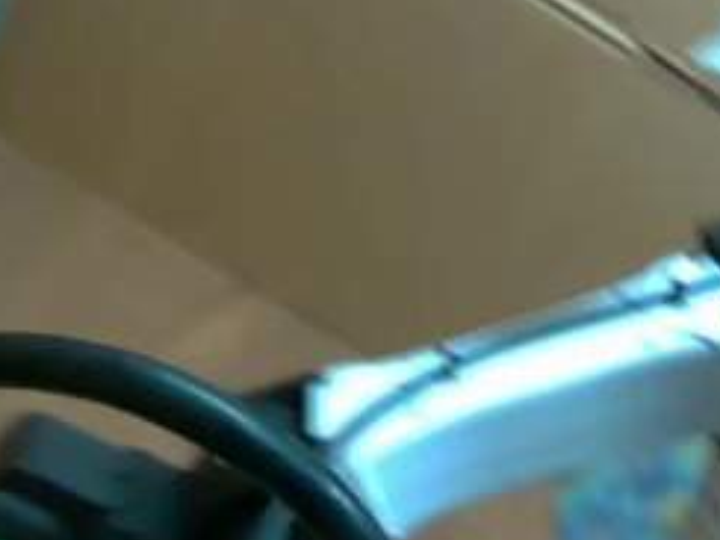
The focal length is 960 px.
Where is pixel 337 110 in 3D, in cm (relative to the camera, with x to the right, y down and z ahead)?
(-2.2, -16.5, 101.1)

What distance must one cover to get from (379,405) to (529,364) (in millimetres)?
64

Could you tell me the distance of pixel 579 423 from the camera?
38.0 cm

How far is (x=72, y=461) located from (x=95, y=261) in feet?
1.967

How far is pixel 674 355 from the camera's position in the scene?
0.368 m

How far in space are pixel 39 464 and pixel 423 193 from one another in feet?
2.240

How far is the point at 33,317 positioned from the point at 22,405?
0.119 metres

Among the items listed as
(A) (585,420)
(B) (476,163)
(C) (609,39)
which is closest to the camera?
(A) (585,420)

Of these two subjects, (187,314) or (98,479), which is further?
(187,314)

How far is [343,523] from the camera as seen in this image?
0.088 metres

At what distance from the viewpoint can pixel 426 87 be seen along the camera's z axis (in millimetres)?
986

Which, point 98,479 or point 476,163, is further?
point 476,163

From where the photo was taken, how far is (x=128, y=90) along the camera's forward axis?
1.047 meters

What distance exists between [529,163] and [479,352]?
61.4 centimetres

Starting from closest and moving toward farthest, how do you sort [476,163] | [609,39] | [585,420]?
[585,420], [609,39], [476,163]

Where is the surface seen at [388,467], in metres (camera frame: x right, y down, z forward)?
(0.012, 0.080, 0.382)

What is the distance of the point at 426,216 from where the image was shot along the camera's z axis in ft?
3.378

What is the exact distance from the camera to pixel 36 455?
0.389 m

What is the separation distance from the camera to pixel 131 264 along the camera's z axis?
100.5 cm

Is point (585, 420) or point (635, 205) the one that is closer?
point (585, 420)

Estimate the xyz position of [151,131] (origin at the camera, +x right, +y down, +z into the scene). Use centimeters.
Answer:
(-22.3, -14.8, 105.8)

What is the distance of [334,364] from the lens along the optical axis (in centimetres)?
104.2

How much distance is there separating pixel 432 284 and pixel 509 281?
0.084m
